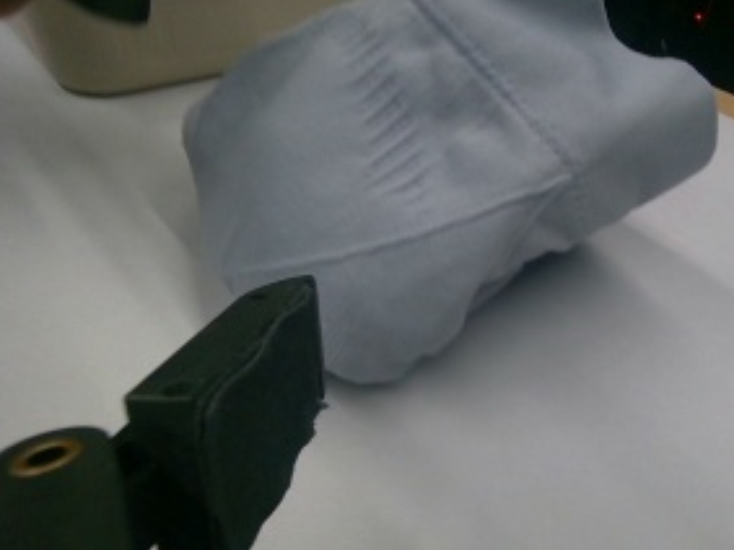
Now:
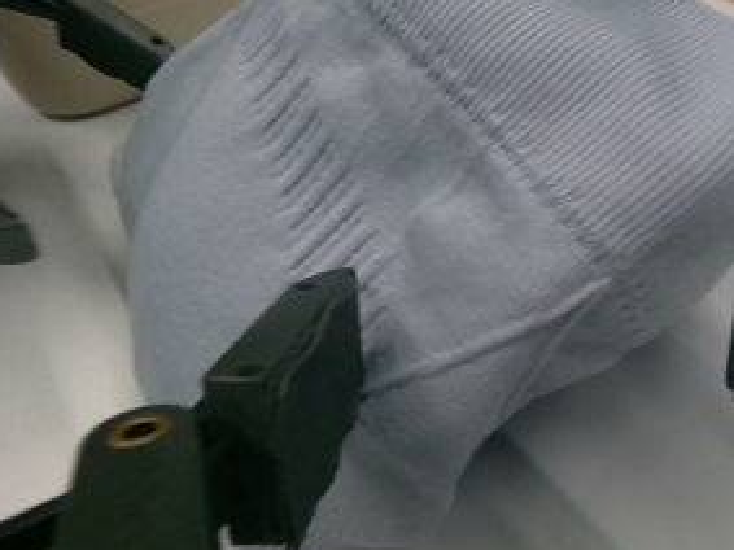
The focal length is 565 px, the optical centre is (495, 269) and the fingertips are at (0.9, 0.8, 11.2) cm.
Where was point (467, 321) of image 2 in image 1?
[488, 192]
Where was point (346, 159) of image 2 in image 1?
[410, 106]
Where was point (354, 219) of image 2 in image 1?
[411, 142]
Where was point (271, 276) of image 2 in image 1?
[356, 171]
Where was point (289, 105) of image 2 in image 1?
[374, 70]
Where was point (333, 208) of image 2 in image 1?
[399, 135]
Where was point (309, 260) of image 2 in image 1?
[382, 164]
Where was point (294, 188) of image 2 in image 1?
[374, 120]
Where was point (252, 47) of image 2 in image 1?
[343, 37]
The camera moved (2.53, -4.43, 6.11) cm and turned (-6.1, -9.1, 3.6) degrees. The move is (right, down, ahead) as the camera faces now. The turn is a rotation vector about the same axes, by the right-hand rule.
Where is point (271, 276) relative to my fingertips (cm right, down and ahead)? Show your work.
In image 1: (356, 171)
Lens distortion: small
Without the rotation = (356, 171) rotated by (6.1, 9.1, -3.6) degrees = (439, 117)
Disparity in x = 439 - 271 = 168 px
Pixels from centre = 439 - 495 = -56 px
Depth = (focal length * move right - pixels from centre * move ahead) / disparity = (565 * 2.53 - (-56) * 6.11) / 168 = (1429.45 - (-342.16)) / 168 = 1771.61 / 168 = 10.5 cm
Right of the camera = (x - centre x) * depth / focal length = (271 - 495) * 10.5 / 565 = -4.2 cm
Down from the camera = (y - centre y) * depth / focal length = (276 - 269) * 10.5 / 565 = 0.1 cm
Offset = (right, down, depth) - fingertips = (-4.2, 0.1, 10.5) - (0.9, 0.8, 11.2) = (-5.1, -0.7, -0.7) cm
Between the fingers? no
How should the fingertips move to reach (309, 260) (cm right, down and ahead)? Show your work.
In image 1: (382, 164)
Lens distortion: small
Without the rotation = (382, 164) rotated by (6.1, 9.1, -3.6) degrees = (463, 108)
Disparity in x = 463 - 309 = 154 px
Pixels from centre = 463 - 495 = -32 px
Depth = (focal length * move right - pixels from centre * move ahead) / disparity = (565 * 2.53 - (-32) * 6.11) / 154 = (1429.45 - (-195.52)) / 154 = 1624.97 / 154 = 10.6 cm
Right of the camera = (x - centre x) * depth / focal length = (309 - 495) * 10.6 / 565 = -3.5 cm
Down from the camera = (y - centre y) * depth / focal length = (260 - 269) * 10.6 / 565 = -0.2 cm
Offset = (right, down, depth) - fingertips = (-3.5, -0.2, 10.6) - (0.9, 0.8, 11.2) = (-4.4, -1.0, -0.6) cm
Between the fingers? maybe
